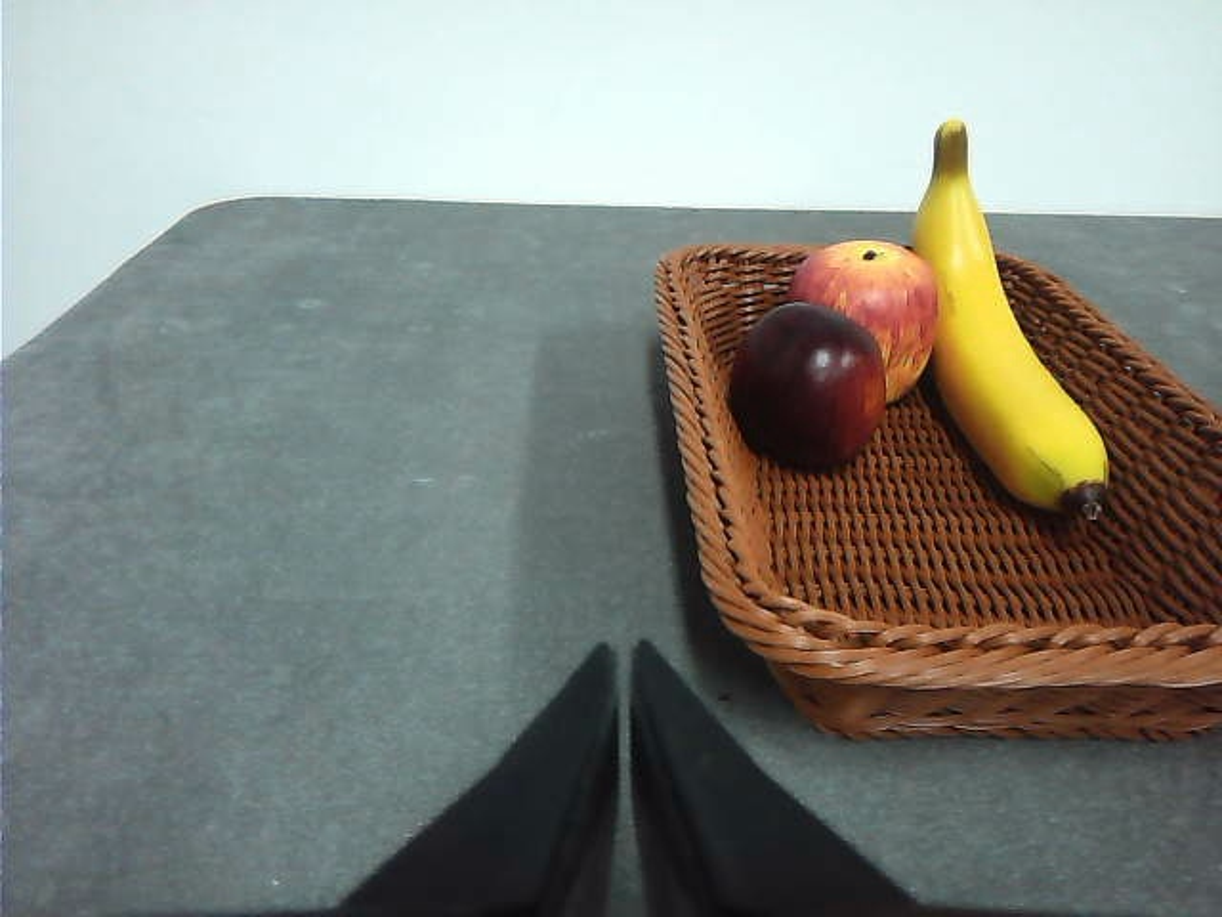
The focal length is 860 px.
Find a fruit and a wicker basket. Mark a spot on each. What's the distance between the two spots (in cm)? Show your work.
Fruit: pixel (871, 281), depth ≈ 37.2 cm
Wicker basket: pixel (909, 602), depth ≈ 29.6 cm
Gap across the image ≈ 12.5 cm
Depth gap = 37.2 - 29.6 = 7.6 cm
Straight-line distance = sqrt(gap across the image^2 + depth gap^2) = sqrt(12.5^2 + 7.6^2) = 14.6 cm
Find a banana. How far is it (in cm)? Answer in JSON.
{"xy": [1037, 440], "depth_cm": 32.3}
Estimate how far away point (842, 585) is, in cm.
30.2
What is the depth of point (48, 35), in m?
0.60
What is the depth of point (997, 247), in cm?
64.8
